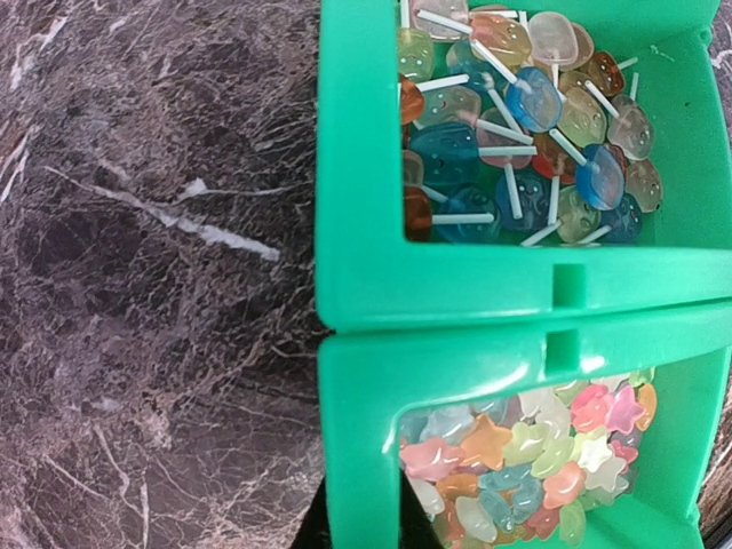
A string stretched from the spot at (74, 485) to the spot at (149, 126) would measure 7 inches.
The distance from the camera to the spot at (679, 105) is 5 inches.
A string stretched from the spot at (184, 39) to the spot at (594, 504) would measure 11 inches.
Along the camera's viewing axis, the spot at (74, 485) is 6 inches out.
